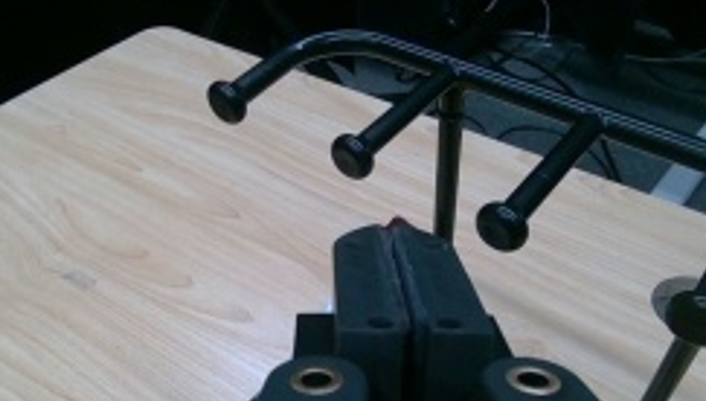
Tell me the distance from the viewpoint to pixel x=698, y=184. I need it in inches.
The camera is 54.8in from pixel x=698, y=184.

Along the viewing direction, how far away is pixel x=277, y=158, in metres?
0.478m, roughly.

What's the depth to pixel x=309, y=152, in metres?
The depth is 0.483m.

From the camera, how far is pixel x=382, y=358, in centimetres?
That's 7.8cm.

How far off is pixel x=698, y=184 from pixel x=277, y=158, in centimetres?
~121.9cm

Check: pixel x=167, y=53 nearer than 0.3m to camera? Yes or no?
No

